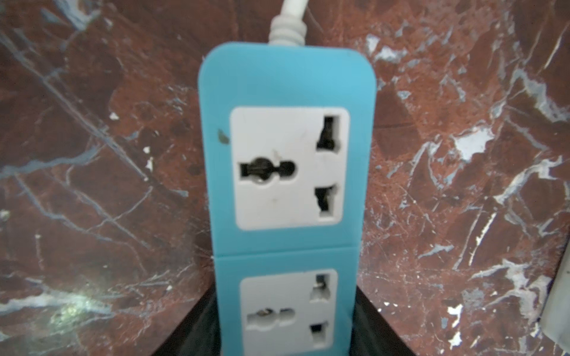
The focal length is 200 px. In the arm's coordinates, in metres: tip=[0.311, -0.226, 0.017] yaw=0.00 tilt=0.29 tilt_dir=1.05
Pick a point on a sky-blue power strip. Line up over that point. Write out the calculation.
Sky-blue power strip: pixel (287, 83)
Where the gripper would land: (282, 292)
Error right in the image ~ -0.002 m
Error up in the image ~ 0.082 m
Image right, in the arm's axes = (cos(yaw), sin(yaw)) = (cos(0.00), sin(0.00)) = (1.000, 0.000)
Image up, in the arm's axes = (-sin(yaw), cos(yaw)) = (0.000, 1.000)
Move = error right * image right + error up * image up = -0.002 * (1.000, 0.000) + 0.082 * (0.000, 1.000) = (-0.002, 0.082) m
New position = tip + move = (0.311, -0.226) + (-0.002, 0.082) = (0.309, -0.144) m
Distance to move = sqrt((-0.002)**2 + 0.082**2) = 0.082 m
Lined up before moving (within 0.02 m)? 0.082 >= 0.02, so no
